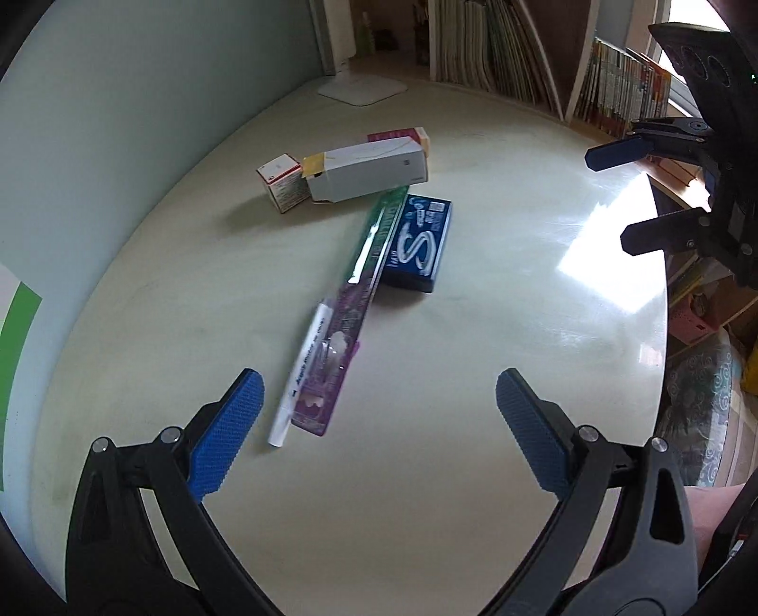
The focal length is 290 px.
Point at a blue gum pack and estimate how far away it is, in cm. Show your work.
Position in the image: (419, 243)
Edges: (393, 237), (442, 249)
Span in pixels = √((442 − 393)² + (249 − 237)²) = 50 px
Physical span ≈ 4.1 cm
Depth = focal length × physical span ÷ span in pixels = 290 × 4.1 ÷ 50 = 23.8 cm
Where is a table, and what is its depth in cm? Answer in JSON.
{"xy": [474, 498], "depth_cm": 15.3}
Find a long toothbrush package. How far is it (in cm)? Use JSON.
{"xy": [353, 313], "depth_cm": 21.2}
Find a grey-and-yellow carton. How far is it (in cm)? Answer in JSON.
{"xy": [367, 174], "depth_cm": 25.4}
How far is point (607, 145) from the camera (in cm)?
14.0
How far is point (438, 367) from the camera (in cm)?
20.1
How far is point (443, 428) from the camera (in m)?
0.180
